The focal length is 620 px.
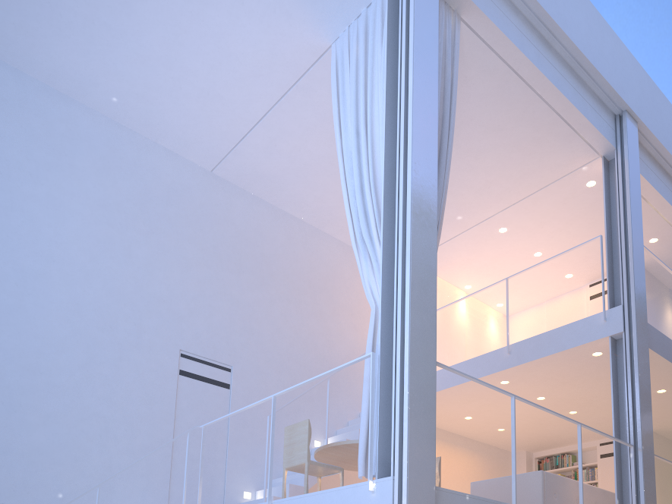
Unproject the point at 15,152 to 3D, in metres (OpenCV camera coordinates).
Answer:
(-1.70, -0.49, 3.76)

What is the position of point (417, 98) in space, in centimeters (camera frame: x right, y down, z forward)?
(31, -55, 289)

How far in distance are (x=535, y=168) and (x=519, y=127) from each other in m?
0.38

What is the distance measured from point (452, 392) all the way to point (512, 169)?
1.47m

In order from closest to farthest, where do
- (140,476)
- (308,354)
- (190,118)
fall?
(140,476) → (190,118) → (308,354)

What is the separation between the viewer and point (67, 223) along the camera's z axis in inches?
149

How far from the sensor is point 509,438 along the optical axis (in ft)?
18.4

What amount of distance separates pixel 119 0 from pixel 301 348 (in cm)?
210

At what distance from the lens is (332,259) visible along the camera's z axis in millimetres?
5090

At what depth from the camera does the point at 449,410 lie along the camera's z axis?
498 cm

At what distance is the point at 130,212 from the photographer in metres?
4.08

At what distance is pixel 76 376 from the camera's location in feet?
11.1

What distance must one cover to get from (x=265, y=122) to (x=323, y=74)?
48cm

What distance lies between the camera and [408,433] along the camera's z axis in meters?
2.16

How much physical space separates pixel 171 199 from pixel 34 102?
0.84 m

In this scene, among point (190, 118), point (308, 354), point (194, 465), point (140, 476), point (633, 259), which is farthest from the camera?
point (308, 354)

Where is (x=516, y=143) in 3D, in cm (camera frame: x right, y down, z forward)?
(108, -59, 435)

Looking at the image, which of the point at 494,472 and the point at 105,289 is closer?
the point at 105,289

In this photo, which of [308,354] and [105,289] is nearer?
[105,289]

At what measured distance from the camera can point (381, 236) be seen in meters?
2.70

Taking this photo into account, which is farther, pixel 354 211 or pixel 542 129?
pixel 542 129

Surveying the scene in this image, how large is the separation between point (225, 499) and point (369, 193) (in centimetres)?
195

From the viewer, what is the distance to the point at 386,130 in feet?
9.68
